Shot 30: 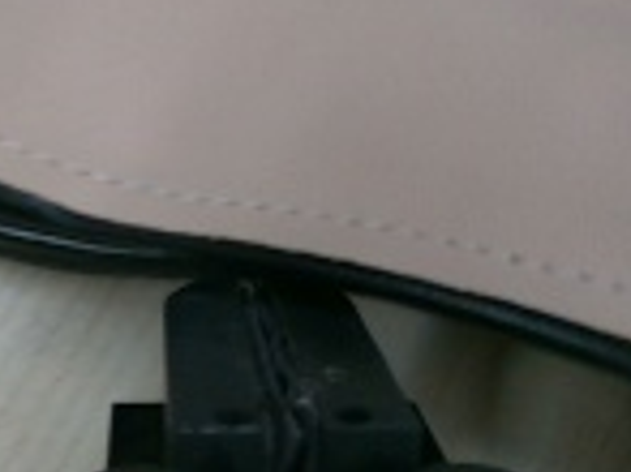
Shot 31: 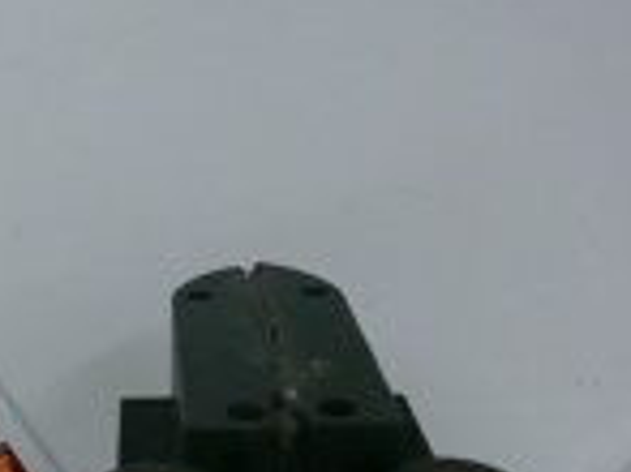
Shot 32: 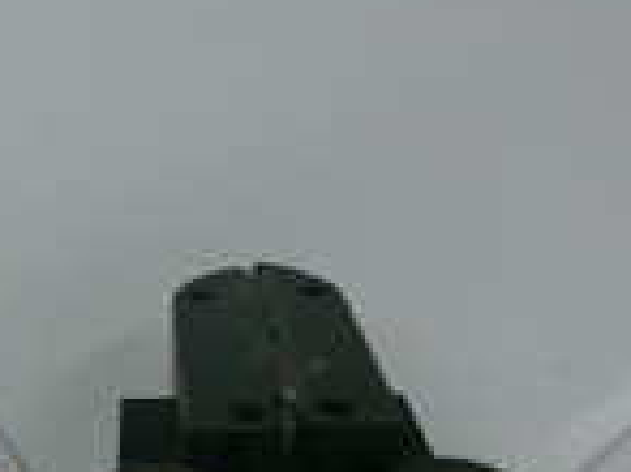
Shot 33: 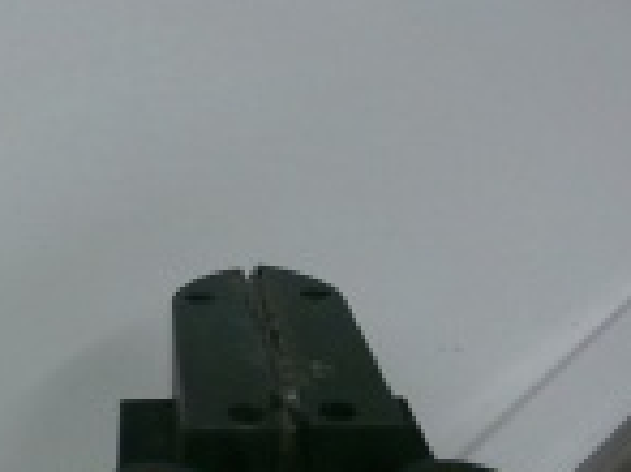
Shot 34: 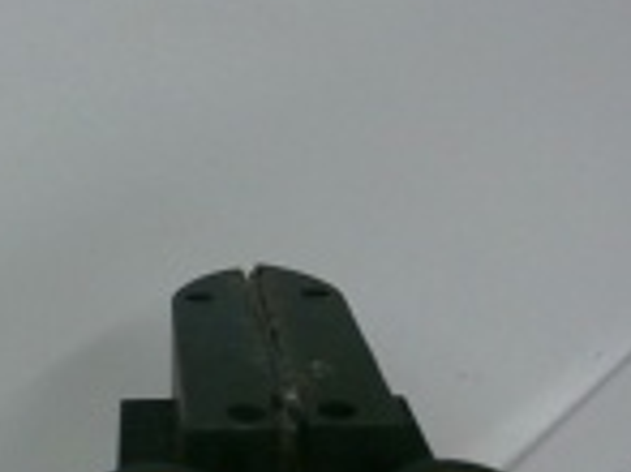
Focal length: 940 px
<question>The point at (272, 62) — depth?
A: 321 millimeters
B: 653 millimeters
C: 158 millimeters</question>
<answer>C</answer>
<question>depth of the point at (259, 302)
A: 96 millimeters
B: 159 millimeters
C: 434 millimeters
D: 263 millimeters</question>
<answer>A</answer>
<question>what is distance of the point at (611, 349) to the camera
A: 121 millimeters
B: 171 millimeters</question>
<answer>A</answer>
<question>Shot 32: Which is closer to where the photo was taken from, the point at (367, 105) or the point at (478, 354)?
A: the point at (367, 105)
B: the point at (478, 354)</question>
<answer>B</answer>
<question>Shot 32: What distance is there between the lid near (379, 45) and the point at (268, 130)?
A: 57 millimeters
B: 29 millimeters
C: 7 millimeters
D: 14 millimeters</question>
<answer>B</answer>
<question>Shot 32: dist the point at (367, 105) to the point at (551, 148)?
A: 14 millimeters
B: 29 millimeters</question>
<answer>B</answer>
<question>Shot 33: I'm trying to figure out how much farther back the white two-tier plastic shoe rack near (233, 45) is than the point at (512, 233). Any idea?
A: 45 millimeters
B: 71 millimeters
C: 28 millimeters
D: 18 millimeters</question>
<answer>C</answer>
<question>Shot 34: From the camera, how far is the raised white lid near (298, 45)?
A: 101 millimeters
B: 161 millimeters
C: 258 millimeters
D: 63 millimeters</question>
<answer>B</answer>
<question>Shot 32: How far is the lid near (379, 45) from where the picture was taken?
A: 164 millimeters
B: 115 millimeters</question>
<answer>A</answer>
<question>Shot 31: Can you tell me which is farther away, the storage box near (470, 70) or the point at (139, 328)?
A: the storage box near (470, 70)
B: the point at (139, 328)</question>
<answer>A</answer>
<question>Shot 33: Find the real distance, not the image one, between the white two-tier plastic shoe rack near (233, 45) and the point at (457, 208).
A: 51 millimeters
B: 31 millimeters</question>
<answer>A</answer>
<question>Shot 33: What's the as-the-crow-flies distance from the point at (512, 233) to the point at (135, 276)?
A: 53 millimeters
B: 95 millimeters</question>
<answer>A</answer>
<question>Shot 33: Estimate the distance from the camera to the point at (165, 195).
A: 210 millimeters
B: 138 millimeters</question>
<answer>B</answer>
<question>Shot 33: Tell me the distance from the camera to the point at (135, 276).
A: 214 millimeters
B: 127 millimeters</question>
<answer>B</answer>
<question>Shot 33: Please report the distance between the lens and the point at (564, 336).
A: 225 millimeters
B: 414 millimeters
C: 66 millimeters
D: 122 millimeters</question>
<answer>D</answer>
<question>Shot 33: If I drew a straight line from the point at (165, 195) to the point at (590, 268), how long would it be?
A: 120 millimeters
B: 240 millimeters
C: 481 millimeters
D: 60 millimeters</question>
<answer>D</answer>
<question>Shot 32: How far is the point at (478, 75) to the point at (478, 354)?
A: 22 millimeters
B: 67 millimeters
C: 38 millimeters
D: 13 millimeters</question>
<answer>B</answer>
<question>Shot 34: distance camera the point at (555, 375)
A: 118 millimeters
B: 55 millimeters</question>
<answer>A</answer>
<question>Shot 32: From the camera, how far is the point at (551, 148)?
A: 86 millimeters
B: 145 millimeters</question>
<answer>B</answer>
